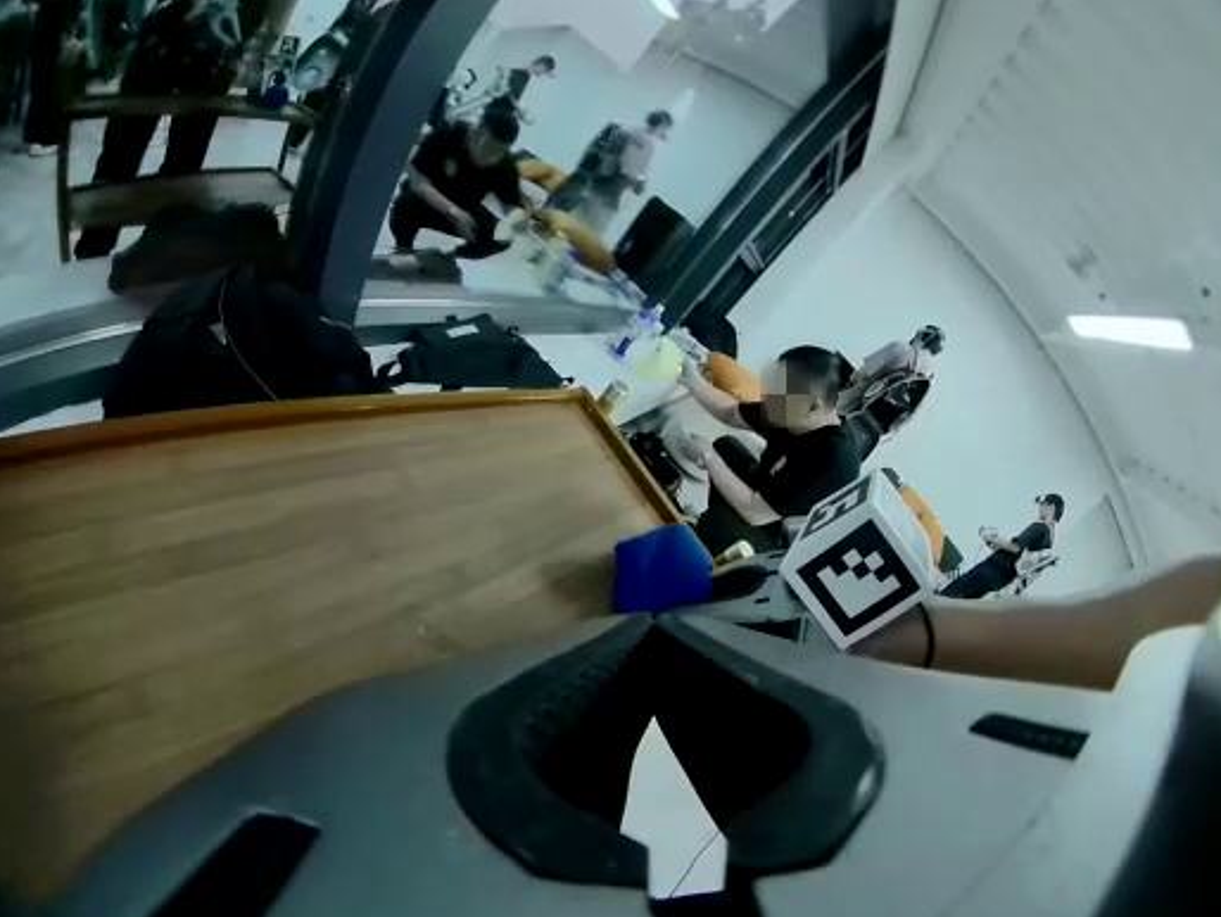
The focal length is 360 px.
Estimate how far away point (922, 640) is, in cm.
15.9
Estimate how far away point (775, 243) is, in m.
2.169
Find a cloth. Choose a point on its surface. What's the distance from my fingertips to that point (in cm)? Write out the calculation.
Where the fingertips would meet: pixel (669, 611), depth ≈ 11.0 cm
Cloth: pixel (659, 566), depth ≈ 27.6 cm
Ahead = object depth - fingertip depth = 27.6 - 11.0 = 16.6 cm
Right of the fingertips ≈ 0.3 cm
Down from the fingertips ≈ 4.2 cm
Distance = √(ahead² + right² + down²) = √(16.6² + 0.3² + 4.2²) = 17.1 cm
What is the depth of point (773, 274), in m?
2.481
